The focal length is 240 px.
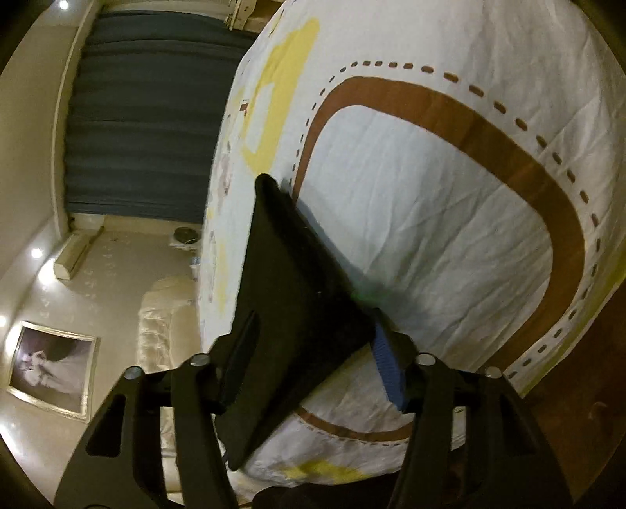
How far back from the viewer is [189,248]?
8.992 ft

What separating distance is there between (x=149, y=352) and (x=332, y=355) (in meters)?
1.917

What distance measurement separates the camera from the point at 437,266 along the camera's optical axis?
0.086m

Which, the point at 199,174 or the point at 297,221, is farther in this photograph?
the point at 199,174

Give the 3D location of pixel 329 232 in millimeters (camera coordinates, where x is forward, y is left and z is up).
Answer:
(139, -10, 12)

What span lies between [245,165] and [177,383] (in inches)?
14.02

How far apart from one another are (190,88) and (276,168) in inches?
115.66

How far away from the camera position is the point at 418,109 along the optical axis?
0.080 m

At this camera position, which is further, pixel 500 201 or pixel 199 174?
pixel 199 174

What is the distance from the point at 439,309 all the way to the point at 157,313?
7.087 ft

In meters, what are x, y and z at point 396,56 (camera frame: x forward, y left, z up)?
(0.083, -0.041, 0.096)

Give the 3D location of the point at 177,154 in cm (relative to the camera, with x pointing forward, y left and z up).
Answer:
(243.2, 165.6, 120.6)

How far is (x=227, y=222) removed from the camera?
468 mm

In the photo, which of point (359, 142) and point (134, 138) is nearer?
point (359, 142)

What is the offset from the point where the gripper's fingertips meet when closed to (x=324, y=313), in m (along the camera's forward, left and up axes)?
(-0.008, -0.005, 0.006)

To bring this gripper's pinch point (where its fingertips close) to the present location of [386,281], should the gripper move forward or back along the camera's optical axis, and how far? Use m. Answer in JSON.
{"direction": "back", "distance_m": 0.024}

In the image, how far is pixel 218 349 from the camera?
0.278 ft

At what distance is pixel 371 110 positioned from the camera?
103 millimetres

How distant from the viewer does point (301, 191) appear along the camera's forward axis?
0.169 meters

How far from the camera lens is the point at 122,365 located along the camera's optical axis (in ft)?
4.519

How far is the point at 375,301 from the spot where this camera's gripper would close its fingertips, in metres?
0.037

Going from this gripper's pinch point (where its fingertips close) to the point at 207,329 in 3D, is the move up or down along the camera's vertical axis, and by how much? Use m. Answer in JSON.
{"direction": "down", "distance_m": 0.286}

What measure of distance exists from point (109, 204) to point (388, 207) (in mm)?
3705

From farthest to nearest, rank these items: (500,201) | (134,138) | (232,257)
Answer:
(134,138), (232,257), (500,201)

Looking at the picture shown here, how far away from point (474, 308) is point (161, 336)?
202.2 cm

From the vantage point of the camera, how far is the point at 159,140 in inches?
88.67

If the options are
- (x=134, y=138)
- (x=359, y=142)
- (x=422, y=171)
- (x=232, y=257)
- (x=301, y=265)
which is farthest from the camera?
(x=134, y=138)
